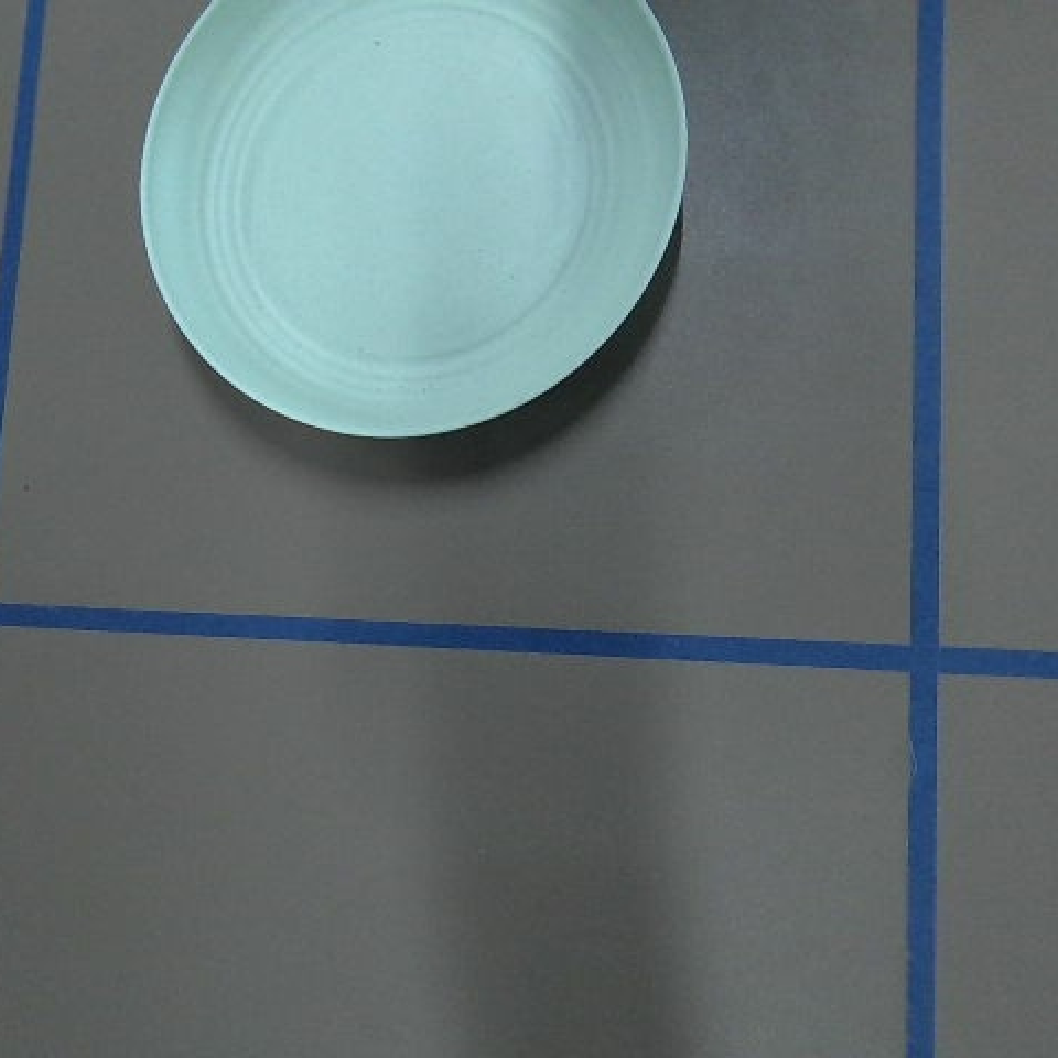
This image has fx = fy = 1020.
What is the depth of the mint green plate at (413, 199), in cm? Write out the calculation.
Real span ≈ 22.4 cm
Edge pixels: (144, 218), (675, 218)
Span in pixels = 675 − 144 = 531 px
Distance = focal length × real span / span in pixels = 1020 × 22.4 / 531 = 43.0 cm
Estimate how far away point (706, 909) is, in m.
0.398
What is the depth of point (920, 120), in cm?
40.9
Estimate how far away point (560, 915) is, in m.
0.408
